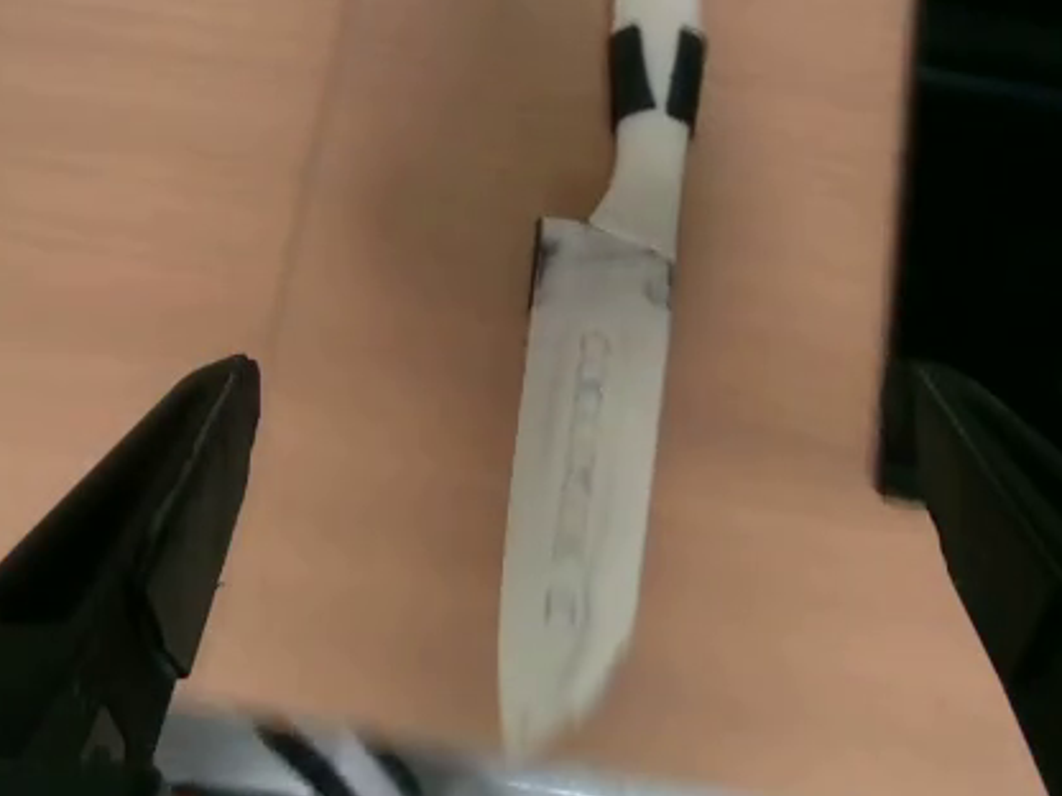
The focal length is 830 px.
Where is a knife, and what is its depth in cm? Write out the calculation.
Position in the image: (606, 258)
Opposite edges: (529, 337), (665, 354)
Span in pixels = sqrt((665 - 529)^2 + (354 - 337)^2) = 137 px
Real span ≈ 4.5 cm
Depth = focal length * real span / span in pixels = 830 * 4.5 / 137 = 27.3 cm
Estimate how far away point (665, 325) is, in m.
0.277
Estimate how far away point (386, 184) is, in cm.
29.6
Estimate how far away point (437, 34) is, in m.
0.309
